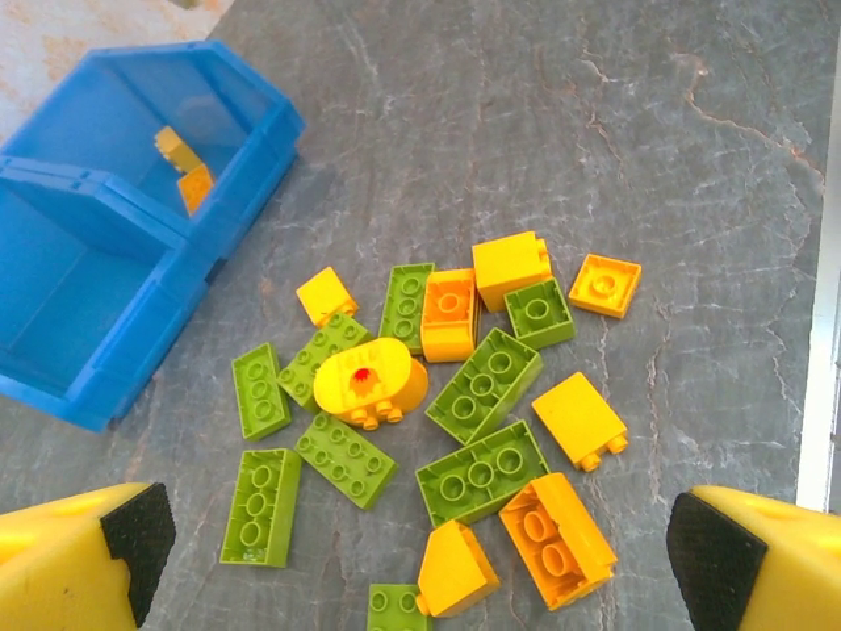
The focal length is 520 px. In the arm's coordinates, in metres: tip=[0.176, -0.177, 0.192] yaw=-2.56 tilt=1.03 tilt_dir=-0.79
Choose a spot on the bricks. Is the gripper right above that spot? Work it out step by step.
Bricks: pixel (480, 475)
Going straight down, the gripper lands at: (550, 580)
Error right in the image: about -0.030 m
Error up in the image: about 0.051 m
Image right, in the arm's axes = (cos(yaw), sin(yaw)) = (cos(-2.56), sin(-2.56)) = (-0.836, -0.549)
Image up, in the arm's axes = (-sin(yaw), cos(yaw)) = (0.549, -0.836)
Move = error right * image right + error up * image up = -0.030 * (-0.836, -0.549) + 0.051 * (0.549, -0.836) = (0.053, -0.026) m
New position = tip + move = (0.176, -0.177) + (0.053, -0.026) = (0.229, -0.203) m
Length of the move = sqrt(0.053^2 + (-0.026)^2) = 0.059 m
Lined up (within 0.02 m)? 0.059 >= 0.02, so no
